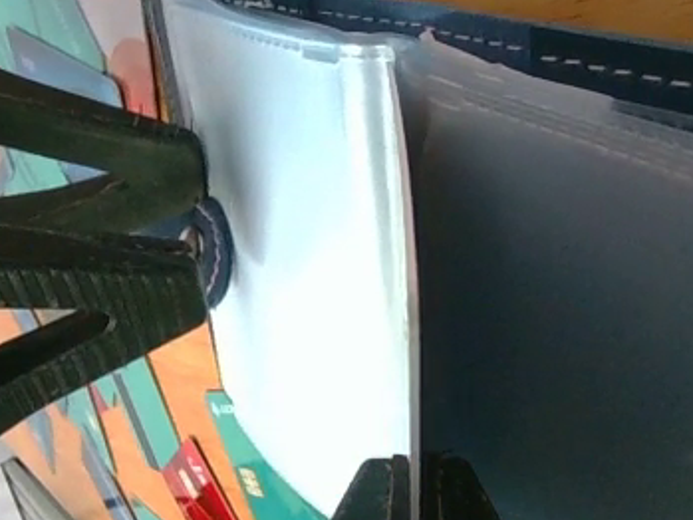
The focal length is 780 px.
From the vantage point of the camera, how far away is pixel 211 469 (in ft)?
0.807

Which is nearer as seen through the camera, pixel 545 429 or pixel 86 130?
pixel 545 429

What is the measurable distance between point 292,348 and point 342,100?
0.057 meters

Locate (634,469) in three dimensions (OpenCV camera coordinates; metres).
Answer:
(0.031, 0.023, 0.084)

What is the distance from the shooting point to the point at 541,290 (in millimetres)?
86

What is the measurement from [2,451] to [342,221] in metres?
0.803

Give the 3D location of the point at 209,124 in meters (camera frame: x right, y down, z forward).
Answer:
(-0.025, -0.025, 0.145)

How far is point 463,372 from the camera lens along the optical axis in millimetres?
102

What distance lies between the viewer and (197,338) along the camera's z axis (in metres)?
0.216

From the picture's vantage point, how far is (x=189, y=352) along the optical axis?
0.226 metres

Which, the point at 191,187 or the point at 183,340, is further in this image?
the point at 183,340

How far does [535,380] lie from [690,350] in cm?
2.2

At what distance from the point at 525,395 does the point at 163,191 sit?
0.296 ft

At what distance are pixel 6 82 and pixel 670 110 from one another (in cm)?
11.6

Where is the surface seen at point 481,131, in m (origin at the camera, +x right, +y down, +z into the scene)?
(0.015, -0.014, 0.086)

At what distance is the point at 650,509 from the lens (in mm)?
83

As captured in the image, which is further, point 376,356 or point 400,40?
point 376,356

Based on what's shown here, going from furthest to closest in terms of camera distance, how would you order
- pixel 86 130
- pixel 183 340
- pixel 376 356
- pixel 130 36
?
pixel 183 340, pixel 130 36, pixel 86 130, pixel 376 356

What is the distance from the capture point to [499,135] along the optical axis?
0.277 feet

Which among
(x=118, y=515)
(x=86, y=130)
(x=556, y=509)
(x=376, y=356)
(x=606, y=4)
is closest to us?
(x=606, y=4)

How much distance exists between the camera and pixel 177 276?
12.7 centimetres

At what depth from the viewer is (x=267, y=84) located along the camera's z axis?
121mm
